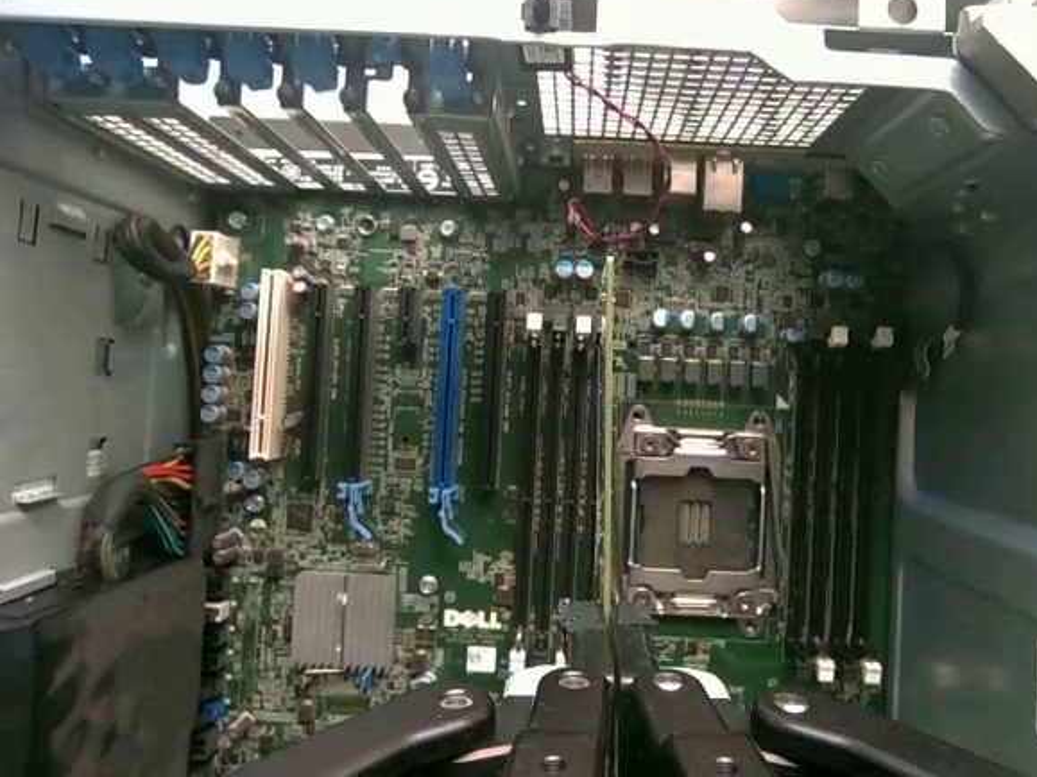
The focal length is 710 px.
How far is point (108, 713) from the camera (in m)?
0.242
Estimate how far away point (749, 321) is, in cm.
32.5
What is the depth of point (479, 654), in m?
0.325
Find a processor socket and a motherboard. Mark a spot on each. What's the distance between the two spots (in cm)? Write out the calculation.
Processor socket: pixel (695, 518), depth ≈ 32.5 cm
Motherboard: pixel (719, 278), depth ≈ 33.2 cm
Difference across the image ≈ 11.2 cm
Depth difference = 33.2 - 32.5 = 0.7 cm
Total distance = √(difference across the image² + depth difference²) = √(11.2² + 0.7²) = 11.2 cm
